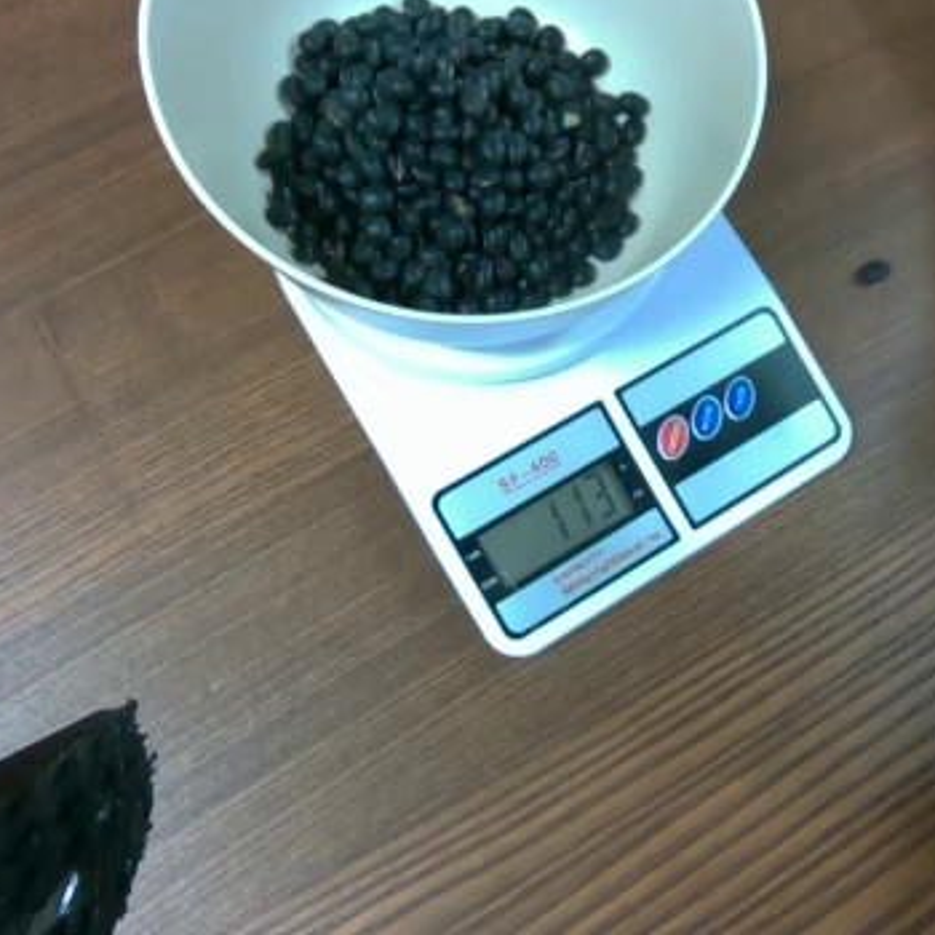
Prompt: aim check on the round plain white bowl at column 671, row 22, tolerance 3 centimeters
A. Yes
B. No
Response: B.

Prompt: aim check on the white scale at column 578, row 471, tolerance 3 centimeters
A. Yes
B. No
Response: B.

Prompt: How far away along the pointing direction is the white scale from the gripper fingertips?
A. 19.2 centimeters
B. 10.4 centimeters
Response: A.

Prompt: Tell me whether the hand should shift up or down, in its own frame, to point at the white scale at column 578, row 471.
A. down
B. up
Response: A.

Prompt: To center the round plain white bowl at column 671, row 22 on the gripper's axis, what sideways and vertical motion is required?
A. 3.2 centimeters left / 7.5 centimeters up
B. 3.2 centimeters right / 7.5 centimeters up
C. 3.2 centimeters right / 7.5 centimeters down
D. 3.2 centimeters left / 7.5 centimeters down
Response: B.

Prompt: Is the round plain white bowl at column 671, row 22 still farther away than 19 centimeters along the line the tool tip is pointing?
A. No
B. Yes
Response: B.

